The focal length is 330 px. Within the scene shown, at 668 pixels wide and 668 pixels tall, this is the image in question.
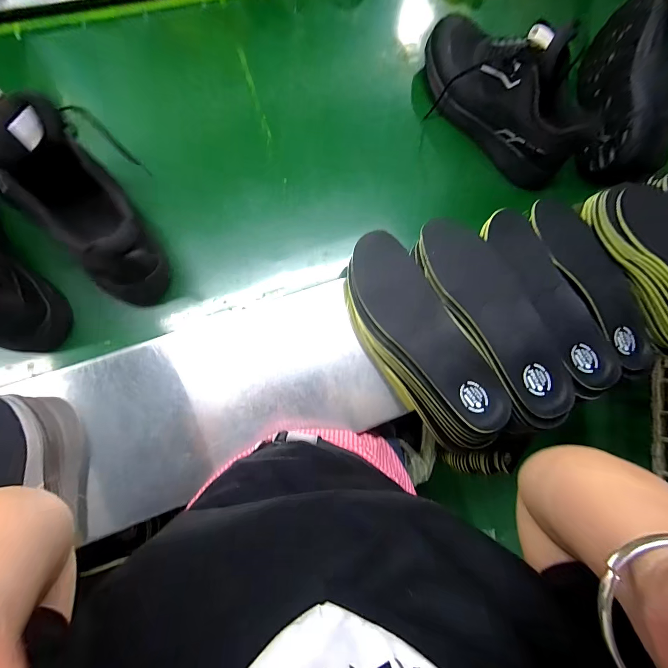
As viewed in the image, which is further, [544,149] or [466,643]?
[544,149]

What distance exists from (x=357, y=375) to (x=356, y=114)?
1.535 feet

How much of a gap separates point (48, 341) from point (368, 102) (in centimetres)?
64.8

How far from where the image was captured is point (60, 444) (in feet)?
1.550

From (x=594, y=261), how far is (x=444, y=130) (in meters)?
0.353

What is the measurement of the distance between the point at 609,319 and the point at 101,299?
80.3cm

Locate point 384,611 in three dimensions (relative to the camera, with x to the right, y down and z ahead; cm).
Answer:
(2.6, 14.4, 17.2)

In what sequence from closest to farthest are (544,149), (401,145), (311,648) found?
(311,648)
(544,149)
(401,145)

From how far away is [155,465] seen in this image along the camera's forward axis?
47.3 centimetres

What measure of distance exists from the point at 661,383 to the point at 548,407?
1.346 meters

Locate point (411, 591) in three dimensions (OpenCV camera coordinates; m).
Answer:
(0.042, 0.140, 0.180)

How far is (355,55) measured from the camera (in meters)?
0.610

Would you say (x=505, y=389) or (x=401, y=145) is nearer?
(x=505, y=389)

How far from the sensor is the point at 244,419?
0.492 metres

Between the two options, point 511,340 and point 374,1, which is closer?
point 511,340

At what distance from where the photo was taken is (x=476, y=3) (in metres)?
0.688

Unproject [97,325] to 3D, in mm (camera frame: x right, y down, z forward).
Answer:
(-361, -13, 506)

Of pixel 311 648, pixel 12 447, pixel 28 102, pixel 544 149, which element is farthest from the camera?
pixel 544 149

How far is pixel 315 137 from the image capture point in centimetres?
58.6

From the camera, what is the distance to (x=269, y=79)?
0.582 m

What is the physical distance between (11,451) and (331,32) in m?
0.820

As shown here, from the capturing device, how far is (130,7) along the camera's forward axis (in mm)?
555

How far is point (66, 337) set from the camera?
1.622 ft
